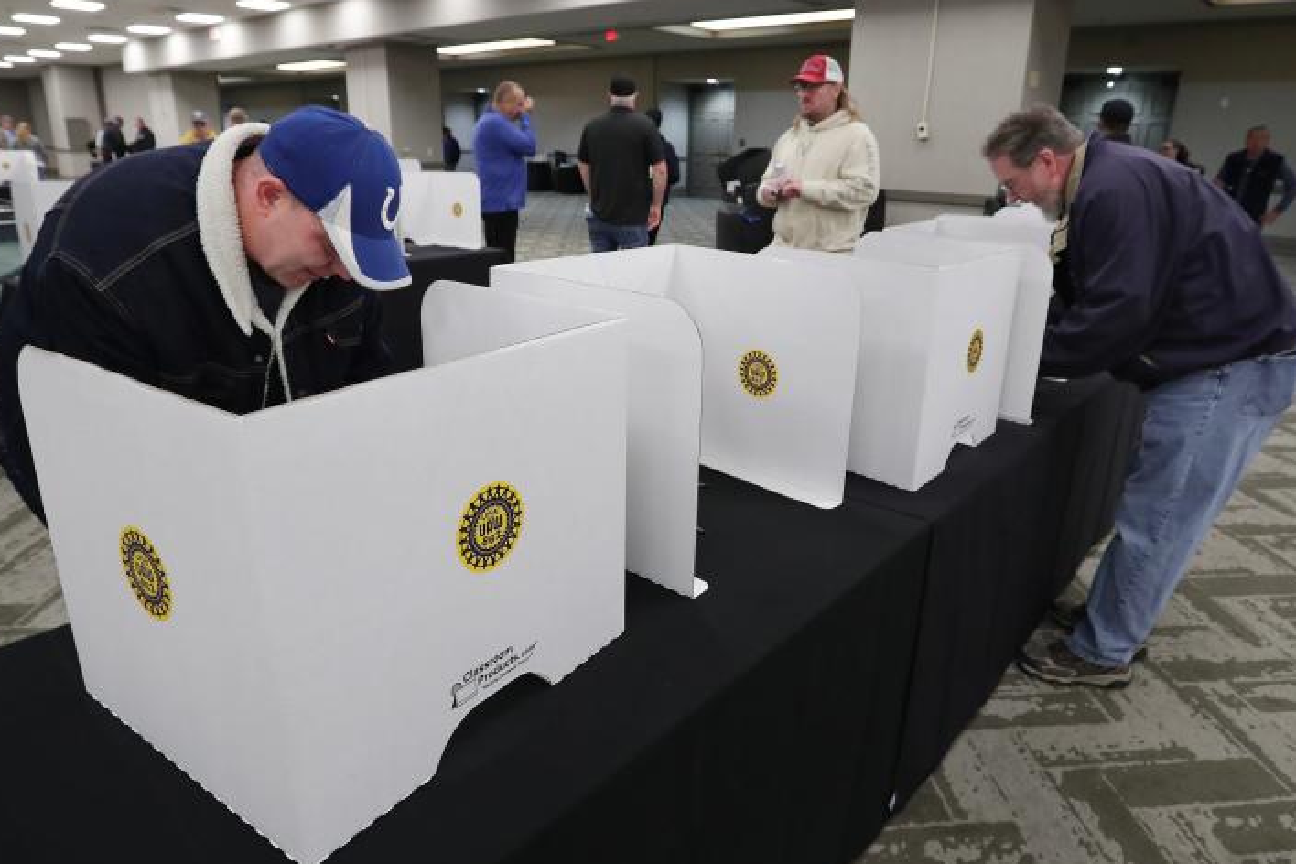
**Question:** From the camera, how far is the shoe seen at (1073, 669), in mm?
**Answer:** 2730 mm

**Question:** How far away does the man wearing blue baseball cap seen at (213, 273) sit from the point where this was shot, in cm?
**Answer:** 157.7 cm

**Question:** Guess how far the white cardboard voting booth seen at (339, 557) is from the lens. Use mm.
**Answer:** 1015 mm

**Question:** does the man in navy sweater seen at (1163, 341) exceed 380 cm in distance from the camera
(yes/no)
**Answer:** no

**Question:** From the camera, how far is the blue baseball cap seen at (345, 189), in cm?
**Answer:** 148.3 cm

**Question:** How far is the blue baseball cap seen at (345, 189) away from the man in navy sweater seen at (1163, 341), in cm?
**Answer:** 188.8 cm

